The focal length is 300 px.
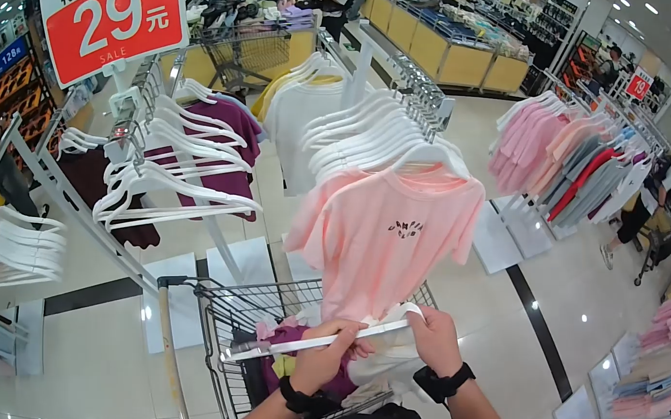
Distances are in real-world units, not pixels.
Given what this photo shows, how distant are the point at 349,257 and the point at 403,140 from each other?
13.07 inches

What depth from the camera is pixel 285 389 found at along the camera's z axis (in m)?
0.379

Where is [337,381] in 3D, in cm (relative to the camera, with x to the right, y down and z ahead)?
(0.0, 51.7, 79.1)

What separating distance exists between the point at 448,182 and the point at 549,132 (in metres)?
1.180

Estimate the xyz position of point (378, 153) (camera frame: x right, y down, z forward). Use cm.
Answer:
(8.3, -11.0, 57.5)

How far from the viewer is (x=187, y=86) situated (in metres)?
0.868

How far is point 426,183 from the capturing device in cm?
62.1

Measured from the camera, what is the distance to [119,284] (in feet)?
4.138

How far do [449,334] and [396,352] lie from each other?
131 millimetres

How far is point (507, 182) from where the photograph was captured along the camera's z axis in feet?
5.371

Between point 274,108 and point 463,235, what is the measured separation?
83.2 cm

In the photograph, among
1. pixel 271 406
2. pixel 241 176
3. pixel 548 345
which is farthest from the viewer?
pixel 548 345

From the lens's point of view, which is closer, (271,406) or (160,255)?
(271,406)

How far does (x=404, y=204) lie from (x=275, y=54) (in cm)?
217.8

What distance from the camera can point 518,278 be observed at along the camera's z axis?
1.941 meters

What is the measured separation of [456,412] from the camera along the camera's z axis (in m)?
0.355

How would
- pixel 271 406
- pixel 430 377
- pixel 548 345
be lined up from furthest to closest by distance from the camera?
pixel 548 345 > pixel 430 377 > pixel 271 406

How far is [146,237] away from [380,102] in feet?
3.893

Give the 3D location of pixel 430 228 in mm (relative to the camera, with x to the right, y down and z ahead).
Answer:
(240, 45, 726)

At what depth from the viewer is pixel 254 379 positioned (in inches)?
30.45

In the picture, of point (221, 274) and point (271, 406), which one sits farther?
point (221, 274)

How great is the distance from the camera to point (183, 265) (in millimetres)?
1632
